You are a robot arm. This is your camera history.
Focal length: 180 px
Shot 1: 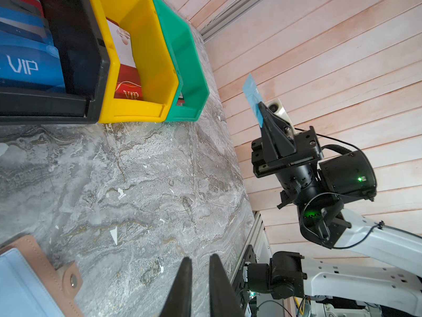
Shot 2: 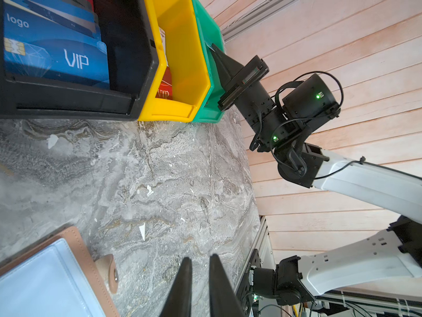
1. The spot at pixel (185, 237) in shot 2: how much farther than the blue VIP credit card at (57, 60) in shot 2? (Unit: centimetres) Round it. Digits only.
14
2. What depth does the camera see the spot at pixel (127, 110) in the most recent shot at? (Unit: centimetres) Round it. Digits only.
19
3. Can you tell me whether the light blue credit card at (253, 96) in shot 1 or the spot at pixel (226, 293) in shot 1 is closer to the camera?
spot at pixel (226, 293) in shot 1
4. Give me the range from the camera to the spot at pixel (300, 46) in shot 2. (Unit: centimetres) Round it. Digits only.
67
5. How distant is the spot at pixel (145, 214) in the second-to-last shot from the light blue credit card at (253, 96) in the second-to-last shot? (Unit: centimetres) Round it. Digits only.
22
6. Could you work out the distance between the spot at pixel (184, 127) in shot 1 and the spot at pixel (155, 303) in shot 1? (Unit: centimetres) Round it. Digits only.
31
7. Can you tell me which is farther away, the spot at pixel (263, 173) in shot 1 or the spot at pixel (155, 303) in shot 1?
spot at pixel (263, 173) in shot 1
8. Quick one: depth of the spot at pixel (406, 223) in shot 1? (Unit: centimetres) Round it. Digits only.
60
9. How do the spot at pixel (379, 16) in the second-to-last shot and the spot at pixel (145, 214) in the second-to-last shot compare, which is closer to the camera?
spot at pixel (145, 214) in the second-to-last shot
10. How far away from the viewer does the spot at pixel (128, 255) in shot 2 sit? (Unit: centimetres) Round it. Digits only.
19
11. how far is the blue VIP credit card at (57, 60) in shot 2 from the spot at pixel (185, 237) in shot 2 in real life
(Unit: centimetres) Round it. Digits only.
26
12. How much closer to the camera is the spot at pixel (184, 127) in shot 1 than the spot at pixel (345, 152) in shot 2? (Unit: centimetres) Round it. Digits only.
24
